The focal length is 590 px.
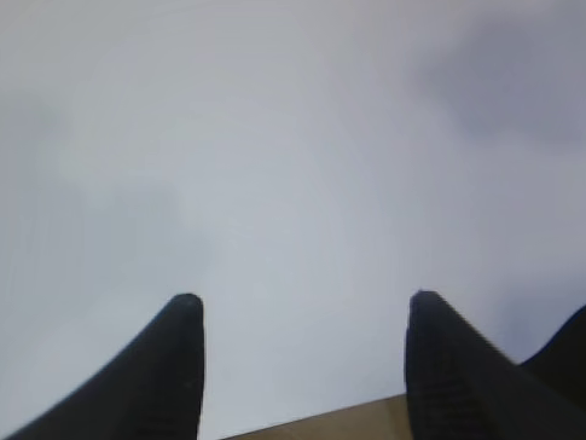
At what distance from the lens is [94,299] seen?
0.372m

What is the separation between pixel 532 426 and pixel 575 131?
0.292m

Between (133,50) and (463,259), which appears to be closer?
(463,259)

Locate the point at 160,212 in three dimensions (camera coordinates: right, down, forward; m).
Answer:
(-0.082, -0.005, 0.366)

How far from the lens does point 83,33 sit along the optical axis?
1.233 feet

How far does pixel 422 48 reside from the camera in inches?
13.43

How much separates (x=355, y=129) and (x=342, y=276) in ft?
0.282

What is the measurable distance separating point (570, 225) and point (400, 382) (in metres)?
0.128

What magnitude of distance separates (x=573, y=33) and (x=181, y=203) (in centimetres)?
24.6

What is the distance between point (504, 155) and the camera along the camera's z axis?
1.095 feet

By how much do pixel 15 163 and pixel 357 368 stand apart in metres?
0.248

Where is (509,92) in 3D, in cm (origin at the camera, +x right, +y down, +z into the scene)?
(12.2, -7.2, 33.3)

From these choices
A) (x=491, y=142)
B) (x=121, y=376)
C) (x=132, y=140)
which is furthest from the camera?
(x=132, y=140)

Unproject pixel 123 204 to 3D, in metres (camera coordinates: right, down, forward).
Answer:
(-0.105, -0.010, 0.370)

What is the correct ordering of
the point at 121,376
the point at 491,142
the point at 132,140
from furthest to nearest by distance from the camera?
1. the point at 132,140
2. the point at 491,142
3. the point at 121,376

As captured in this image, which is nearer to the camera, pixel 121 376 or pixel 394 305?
pixel 121 376

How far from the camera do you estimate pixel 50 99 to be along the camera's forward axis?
14.92 inches

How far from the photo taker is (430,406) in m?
0.103

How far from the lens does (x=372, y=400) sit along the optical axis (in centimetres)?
34.5

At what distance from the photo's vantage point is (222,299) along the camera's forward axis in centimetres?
35.9

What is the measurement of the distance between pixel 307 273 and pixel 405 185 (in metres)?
0.077

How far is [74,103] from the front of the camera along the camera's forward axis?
37.6cm

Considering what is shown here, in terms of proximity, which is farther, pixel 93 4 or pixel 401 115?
pixel 93 4
